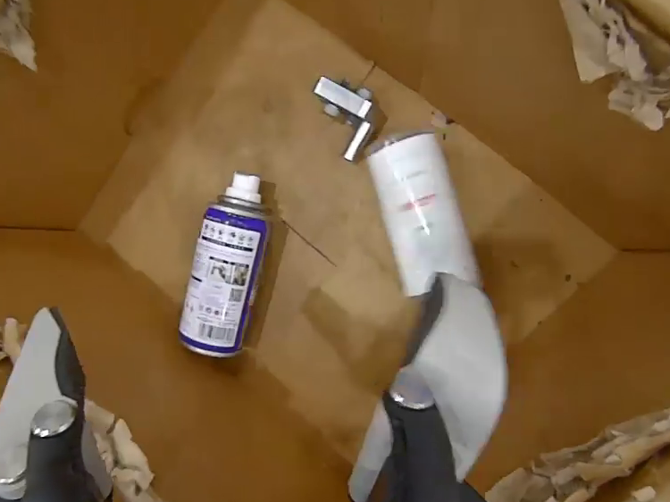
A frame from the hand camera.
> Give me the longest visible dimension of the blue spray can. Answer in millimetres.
117 millimeters
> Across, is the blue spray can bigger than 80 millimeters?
No
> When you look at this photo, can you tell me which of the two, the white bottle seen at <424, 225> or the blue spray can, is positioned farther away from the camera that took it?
The blue spray can
